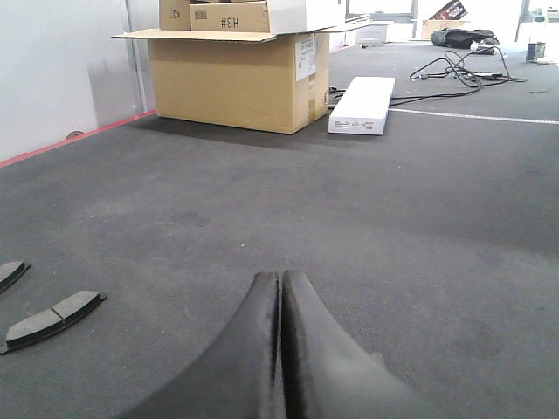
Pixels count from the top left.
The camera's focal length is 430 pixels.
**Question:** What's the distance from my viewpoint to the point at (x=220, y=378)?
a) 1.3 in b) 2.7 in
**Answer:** b

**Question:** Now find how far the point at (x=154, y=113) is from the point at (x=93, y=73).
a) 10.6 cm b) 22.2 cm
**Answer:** b

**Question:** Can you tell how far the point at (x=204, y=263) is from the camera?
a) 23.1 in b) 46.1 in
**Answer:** a

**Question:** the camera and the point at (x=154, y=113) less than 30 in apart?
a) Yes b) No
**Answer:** b

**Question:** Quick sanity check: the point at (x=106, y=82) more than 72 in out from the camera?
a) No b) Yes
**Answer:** a

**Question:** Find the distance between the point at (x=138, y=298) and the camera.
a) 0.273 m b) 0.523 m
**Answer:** b

